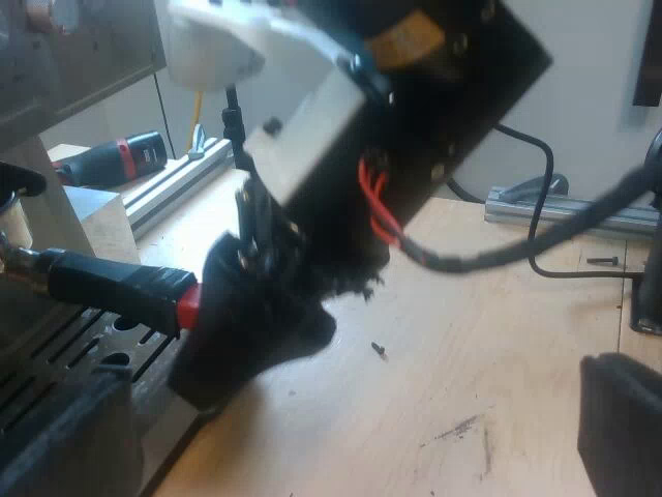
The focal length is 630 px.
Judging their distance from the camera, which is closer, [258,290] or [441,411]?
[258,290]

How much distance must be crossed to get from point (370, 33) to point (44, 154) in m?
0.309

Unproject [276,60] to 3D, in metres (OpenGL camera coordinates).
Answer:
(-0.022, 0.070, -0.218)

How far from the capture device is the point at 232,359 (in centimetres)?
25.9

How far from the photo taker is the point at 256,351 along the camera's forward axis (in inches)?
10.03

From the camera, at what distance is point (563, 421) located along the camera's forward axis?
0.419 m

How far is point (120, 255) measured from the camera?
22.44 inches

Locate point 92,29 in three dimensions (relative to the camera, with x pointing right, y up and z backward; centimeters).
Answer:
(-11.6, 11.1, -29.8)

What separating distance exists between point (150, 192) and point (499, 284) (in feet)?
1.228

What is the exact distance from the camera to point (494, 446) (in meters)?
0.404

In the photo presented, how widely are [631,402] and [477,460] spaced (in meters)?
0.313

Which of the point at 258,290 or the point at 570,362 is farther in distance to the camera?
the point at 570,362

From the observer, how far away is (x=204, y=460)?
40.6cm

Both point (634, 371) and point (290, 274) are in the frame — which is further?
point (290, 274)

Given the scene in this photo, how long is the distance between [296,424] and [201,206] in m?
0.346

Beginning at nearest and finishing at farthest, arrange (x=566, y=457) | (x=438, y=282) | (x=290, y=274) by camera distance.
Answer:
(x=290, y=274)
(x=566, y=457)
(x=438, y=282)

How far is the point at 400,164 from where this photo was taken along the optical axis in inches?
8.58

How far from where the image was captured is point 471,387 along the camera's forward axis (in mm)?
449

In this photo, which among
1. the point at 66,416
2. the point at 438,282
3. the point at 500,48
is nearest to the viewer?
the point at 66,416

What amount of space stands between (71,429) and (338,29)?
0.160m

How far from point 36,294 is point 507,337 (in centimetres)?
34.7

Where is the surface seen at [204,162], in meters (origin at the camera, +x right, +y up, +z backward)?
(-0.158, 0.120, -0.736)

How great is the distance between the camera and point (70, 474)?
0.296 feet
